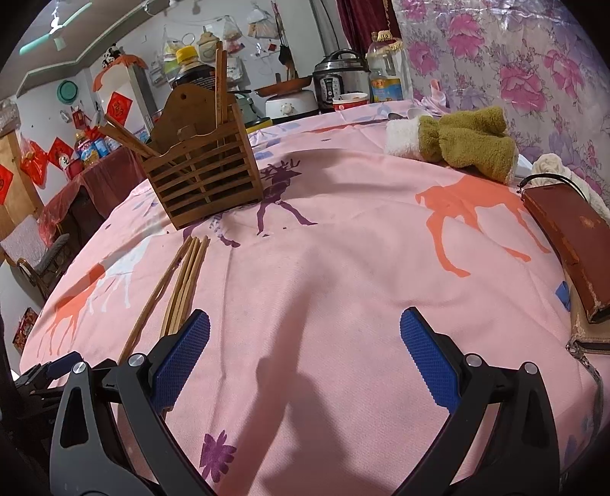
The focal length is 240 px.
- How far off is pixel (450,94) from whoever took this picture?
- Pixel (450,94) sits 42.2 cm from the camera.
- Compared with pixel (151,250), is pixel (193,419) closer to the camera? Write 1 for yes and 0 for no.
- 1
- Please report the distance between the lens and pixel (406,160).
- Looking through the camera, pixel (406,160) is about 27.1 cm away.
